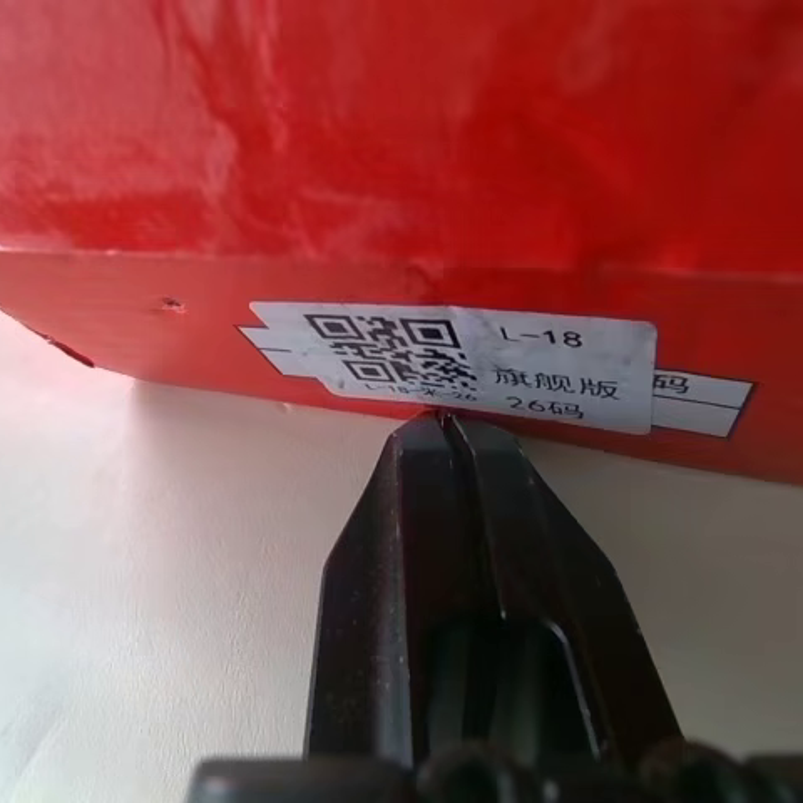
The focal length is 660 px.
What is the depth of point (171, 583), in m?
0.111
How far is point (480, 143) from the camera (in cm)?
6.3
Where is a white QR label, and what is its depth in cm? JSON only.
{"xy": [457, 362], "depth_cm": 7.7}
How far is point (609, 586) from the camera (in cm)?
6.4
